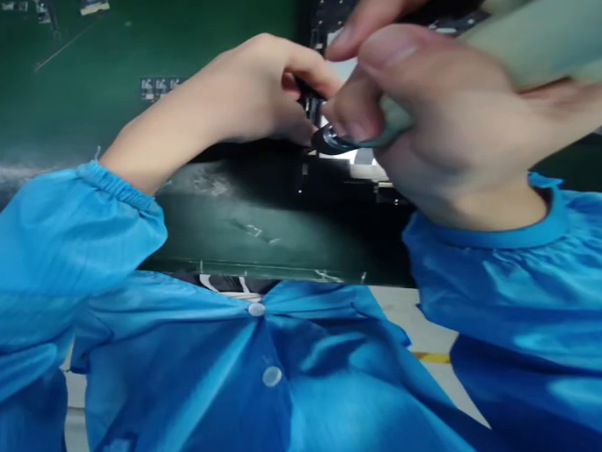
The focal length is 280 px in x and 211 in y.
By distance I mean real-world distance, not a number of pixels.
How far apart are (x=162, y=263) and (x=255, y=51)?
204mm

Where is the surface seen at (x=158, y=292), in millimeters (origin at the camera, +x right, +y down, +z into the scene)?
(-170, 123, 348)

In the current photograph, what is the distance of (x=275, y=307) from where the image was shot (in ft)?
1.28

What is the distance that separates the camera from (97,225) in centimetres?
11.6

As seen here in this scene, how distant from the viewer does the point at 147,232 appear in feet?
0.51

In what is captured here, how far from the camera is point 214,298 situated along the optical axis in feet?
1.21

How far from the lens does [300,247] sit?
0.27 meters

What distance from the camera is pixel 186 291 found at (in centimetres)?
35.8

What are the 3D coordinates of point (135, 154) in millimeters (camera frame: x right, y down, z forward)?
(-78, -50, 126)

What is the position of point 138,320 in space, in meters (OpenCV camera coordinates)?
(-0.193, 0.171, 0.337)

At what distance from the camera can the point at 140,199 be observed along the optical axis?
0.13m

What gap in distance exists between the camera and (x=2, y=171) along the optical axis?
0.14 meters

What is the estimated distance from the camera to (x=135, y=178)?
130mm
